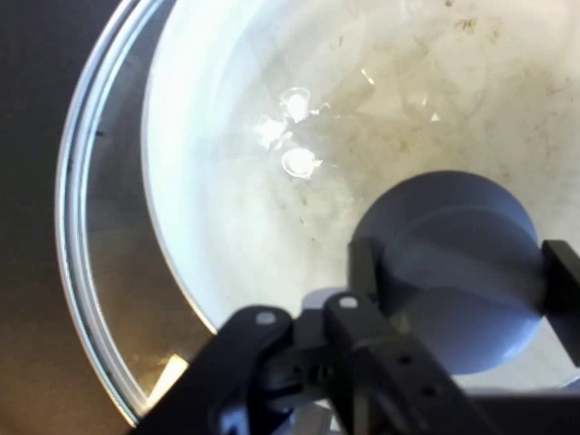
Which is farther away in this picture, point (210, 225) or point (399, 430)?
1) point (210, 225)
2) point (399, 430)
1) point (210, 225)
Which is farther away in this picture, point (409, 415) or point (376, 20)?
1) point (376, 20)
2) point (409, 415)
1) point (376, 20)
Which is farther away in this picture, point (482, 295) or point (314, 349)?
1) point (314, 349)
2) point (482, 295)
2) point (482, 295)
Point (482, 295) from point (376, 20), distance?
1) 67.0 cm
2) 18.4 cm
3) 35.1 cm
2) 18.4 cm
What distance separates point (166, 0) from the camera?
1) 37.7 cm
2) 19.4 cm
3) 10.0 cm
2) 19.4 cm
